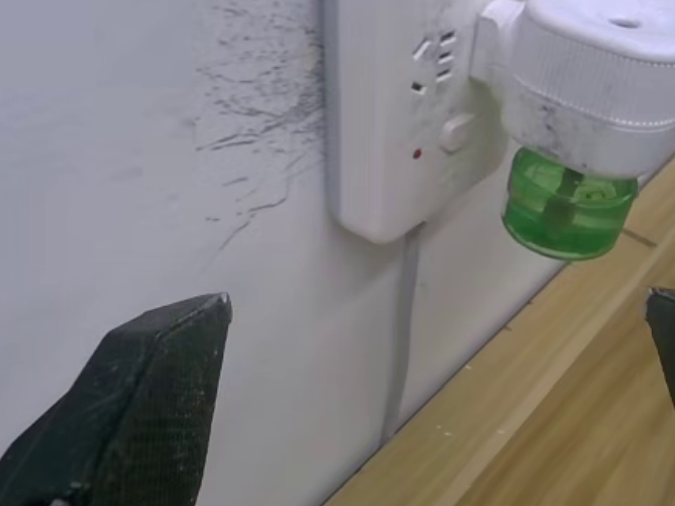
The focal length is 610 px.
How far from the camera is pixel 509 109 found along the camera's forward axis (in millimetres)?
181

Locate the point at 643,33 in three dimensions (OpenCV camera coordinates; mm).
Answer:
(78, -56, 150)

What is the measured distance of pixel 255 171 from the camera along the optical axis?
0.19m

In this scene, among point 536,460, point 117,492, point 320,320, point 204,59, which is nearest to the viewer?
point 117,492

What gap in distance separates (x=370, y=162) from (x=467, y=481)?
0.764 feet

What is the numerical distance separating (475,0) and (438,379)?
27.9 cm

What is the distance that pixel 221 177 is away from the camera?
186mm

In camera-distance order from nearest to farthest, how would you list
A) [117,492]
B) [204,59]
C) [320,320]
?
1. [117,492]
2. [204,59]
3. [320,320]

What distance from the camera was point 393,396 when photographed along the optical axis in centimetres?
37.2

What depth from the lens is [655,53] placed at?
0.471 feet

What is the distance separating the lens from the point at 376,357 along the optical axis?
332mm

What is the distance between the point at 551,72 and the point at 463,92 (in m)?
0.05

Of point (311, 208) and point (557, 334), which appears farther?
point (557, 334)

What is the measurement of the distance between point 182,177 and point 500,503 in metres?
0.27

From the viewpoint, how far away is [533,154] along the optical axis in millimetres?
182

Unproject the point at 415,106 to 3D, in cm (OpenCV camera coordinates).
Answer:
(2.5, -4.7, 19.7)

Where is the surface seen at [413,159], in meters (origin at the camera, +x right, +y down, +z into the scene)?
(0.026, -0.032, 0.209)

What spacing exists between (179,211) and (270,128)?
37 mm

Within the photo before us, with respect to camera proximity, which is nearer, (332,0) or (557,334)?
(332,0)

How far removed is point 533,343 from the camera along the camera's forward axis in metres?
0.43

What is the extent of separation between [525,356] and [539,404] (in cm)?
4.1

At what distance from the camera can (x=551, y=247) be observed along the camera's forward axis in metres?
0.20

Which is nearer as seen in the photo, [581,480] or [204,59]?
[204,59]
